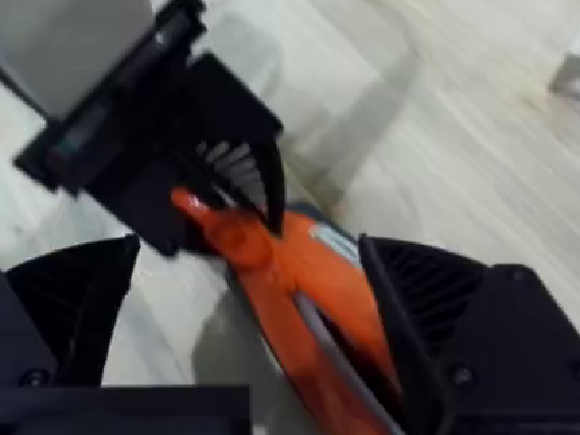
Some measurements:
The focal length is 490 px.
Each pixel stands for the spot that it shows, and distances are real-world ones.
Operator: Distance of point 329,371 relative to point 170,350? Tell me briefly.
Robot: About 13.3 centimeters apart.
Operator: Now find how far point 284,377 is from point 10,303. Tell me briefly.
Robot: That's roughly 21.5 centimeters.
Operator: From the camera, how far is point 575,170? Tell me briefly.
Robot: 31.5 centimeters from the camera.
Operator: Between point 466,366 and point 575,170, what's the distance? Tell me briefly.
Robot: Close to 24.8 centimeters.
